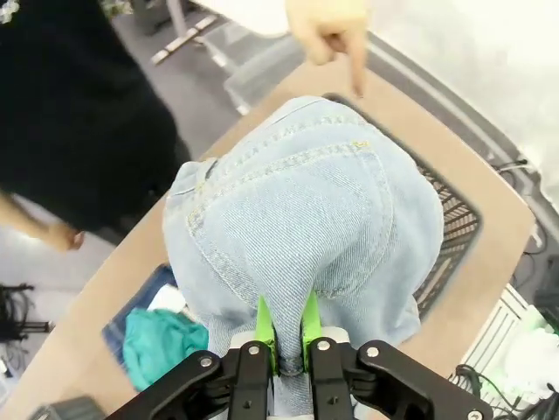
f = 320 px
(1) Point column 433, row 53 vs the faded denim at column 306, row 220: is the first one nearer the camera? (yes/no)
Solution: no
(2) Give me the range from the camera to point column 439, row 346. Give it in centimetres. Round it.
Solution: 45cm
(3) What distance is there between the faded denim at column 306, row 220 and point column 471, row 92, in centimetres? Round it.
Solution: 176cm
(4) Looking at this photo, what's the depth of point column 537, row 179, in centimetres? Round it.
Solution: 134cm
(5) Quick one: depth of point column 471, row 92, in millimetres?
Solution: 1402mm
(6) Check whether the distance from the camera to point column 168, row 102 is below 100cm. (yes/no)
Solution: no
